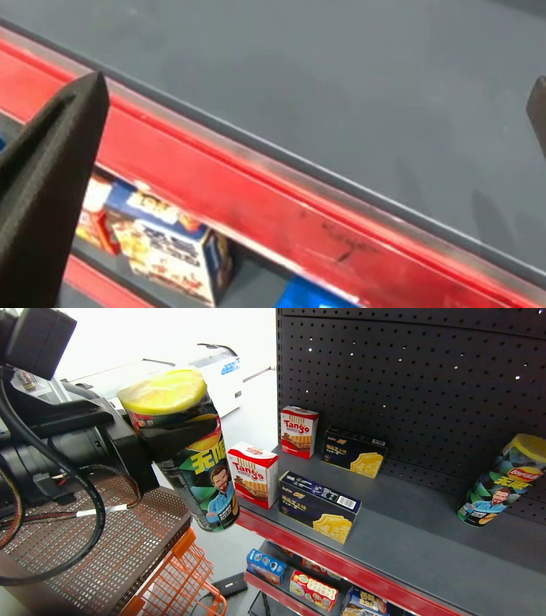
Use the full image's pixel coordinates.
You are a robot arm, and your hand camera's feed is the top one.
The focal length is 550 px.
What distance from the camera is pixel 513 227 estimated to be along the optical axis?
230 mm

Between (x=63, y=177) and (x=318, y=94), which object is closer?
(x=63, y=177)

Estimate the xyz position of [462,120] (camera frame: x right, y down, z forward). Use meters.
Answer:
(0.094, -0.017, 0.266)

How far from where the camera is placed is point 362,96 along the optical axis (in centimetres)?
27.3

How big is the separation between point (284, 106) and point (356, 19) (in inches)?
2.83

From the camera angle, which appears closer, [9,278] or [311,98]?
[9,278]

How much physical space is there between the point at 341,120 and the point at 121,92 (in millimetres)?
114

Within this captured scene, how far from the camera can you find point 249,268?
617 mm

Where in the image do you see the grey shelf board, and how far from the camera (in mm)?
(304, 26), 298 mm

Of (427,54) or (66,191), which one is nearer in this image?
(66,191)

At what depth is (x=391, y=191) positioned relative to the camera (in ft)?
0.80

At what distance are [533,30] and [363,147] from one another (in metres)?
0.12

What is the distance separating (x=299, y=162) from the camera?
255 mm

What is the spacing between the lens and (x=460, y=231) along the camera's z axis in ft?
0.75

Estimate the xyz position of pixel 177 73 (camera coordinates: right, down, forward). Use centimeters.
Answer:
(-4.9, -4.2, 28.2)

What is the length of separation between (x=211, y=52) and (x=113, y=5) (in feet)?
0.22

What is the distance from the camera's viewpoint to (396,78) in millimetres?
279

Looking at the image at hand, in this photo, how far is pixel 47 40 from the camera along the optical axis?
297 millimetres
